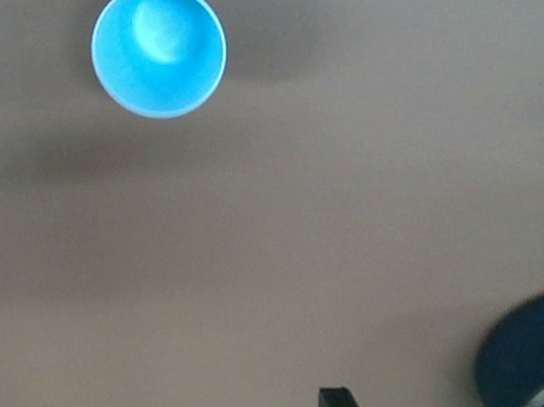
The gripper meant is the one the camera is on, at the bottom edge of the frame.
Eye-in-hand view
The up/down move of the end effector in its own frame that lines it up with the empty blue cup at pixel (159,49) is 121 mm up.
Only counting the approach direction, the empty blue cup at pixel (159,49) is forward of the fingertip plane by 265 mm.
